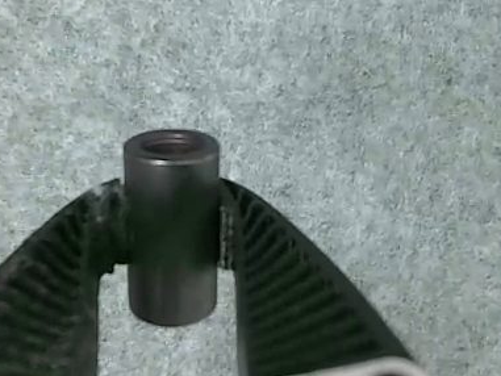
End to end, the black cylindrical sleeve spans about 4 cm.
From the lens, the black cylindrical sleeve is about 12 cm away.
For the black cylindrical sleeve, the width is 2 cm.
